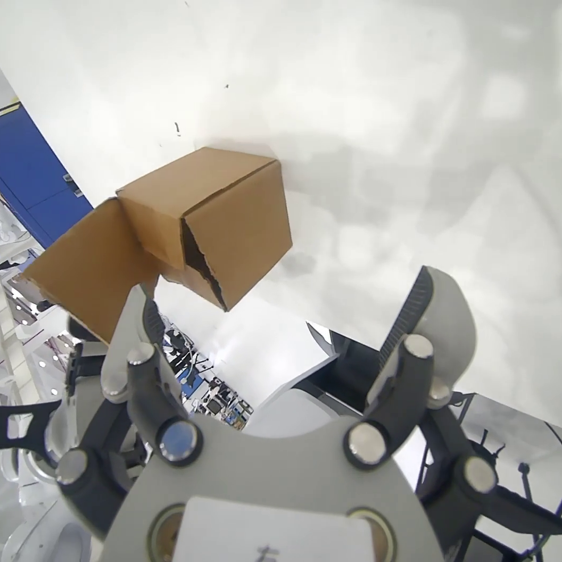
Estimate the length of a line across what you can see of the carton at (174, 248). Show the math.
Physical size ≈ 15.4 cm
Endpoints: (61, 306), (284, 194)
Size in pixels = √((284 - 61)² + (306 - 194)²) = 250 px
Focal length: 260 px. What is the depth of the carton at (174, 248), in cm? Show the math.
Distance = focal length × physical size / size in pixels = 260 × 15.4 / 250 = 16.0 cm
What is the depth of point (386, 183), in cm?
13.5
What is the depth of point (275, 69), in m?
0.13
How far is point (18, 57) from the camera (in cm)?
31.8
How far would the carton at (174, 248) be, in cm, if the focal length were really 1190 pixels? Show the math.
Distance = focal length × physical size / size in pixels = 1190 × 15.4 / 250 = 73.3 cm
